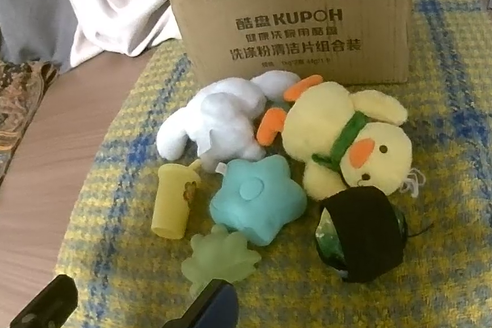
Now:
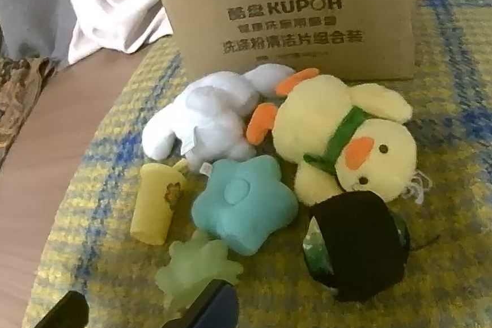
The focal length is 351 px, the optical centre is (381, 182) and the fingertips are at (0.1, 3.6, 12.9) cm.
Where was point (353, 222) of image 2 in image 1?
[360, 214]
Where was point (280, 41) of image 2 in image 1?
[285, 49]
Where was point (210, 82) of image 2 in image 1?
[222, 88]
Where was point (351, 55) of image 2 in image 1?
[351, 62]
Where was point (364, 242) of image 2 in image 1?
[369, 230]
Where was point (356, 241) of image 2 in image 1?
[362, 229]
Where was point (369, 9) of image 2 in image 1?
[367, 20]
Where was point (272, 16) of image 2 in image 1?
[278, 26]
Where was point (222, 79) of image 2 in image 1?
[233, 85]
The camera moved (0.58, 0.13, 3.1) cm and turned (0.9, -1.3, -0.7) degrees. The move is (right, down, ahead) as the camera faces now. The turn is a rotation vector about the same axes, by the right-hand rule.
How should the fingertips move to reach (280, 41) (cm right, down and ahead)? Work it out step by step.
Match in image 1: (285, 49)
Lens distortion: noticeable, but triangulation still works here
Corrected for the turn = (285, 49) rotated by (-0.9, 1.3, 0.7) degrees = (296, 55)
Disparity in x = 296 − 280 = 16 px
Pixels from centre = 296 − 381 = -85 px
Depth = (focal length × move right − pixels from centre × move ahead) / disparity = (351 × 0.58 − (-85) × 3.1) / 16 = (203.58 − (-263.5)) / 16 = 467.08 / 16 = 29.2 cm
Right of the camera ≈ -9.2 cm
Down from the camera ≈ -12.8 cm
Offset = (right, down, depth) − fingertips = (-9.2, -12.8, 29.2) − (0.1, 3.6, 12.9) = (-9.3, -16.4, 16.3) cm
Would closing now pinch that exact spot? no
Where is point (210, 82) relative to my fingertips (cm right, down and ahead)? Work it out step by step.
Match in image 1: (222, 88)
Lens distortion: too large to triangulate
Depth by eye ≈ 26.2 cm
Right of the camera ≈ -14.4 cm
Down from the camera ≈ -8.4 cm
Offset = (right, down, depth) − fingertips = (-14.4, -8.4, 26.2) − (0.1, 3.6, 12.9) = (-14.5, -12.0, 13.3) cm
Would closing now pinch that exact spot? no
